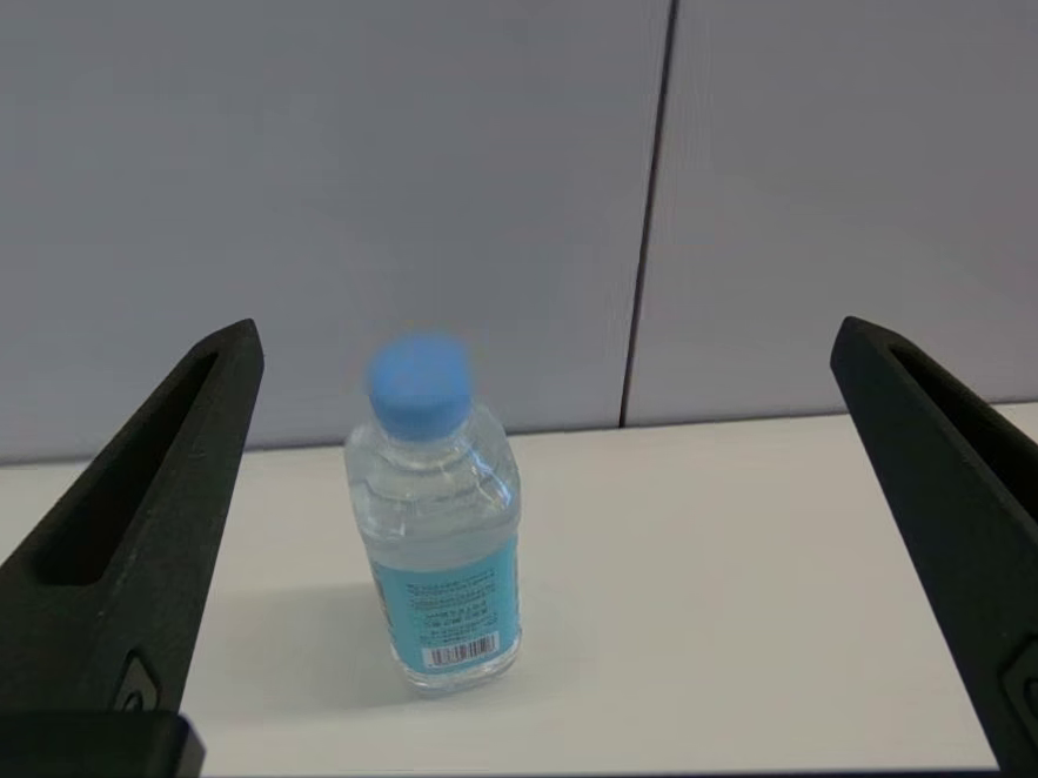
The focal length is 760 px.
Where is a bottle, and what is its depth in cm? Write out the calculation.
Position in the image: (434, 476)
Endpoints: (361, 533), (519, 488)
Size in the image = sqrt((519 - 361)^2 + (533 - 488)^2) = 164 px
True size: about 5.6 cm
Depth = focal length * true size / size in the image = 760 * 5.6 / 164 = 26.0 cm
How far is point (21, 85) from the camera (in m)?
0.29
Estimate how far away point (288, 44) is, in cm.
28.7
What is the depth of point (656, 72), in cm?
30.3
